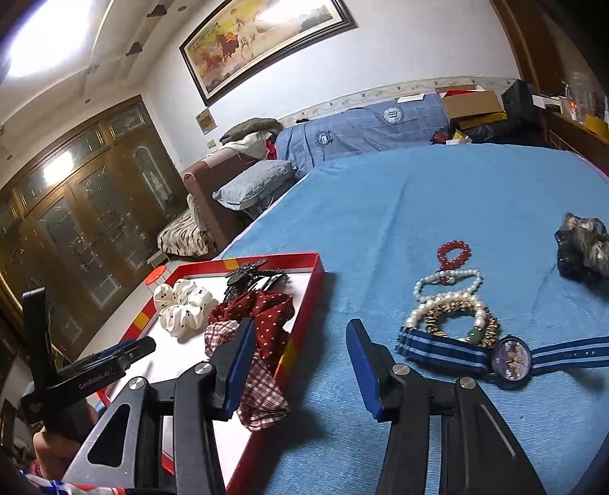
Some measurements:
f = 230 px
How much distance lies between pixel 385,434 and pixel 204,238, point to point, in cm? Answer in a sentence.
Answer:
distance from pixel 385,434 to pixel 204,238 is roughly 204.8 cm
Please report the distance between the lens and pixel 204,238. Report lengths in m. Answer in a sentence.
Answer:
Pixel 204,238 has a depth from the camera of 1.930 m.
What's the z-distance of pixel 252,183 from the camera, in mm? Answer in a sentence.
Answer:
Pixel 252,183 is at a depth of 1570 mm.
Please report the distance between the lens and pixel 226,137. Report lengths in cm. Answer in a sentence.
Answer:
Looking through the camera, pixel 226,137 is about 176.0 cm away.
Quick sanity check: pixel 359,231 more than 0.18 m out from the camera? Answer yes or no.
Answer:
Yes
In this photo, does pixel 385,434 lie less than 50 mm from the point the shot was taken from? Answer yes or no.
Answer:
No
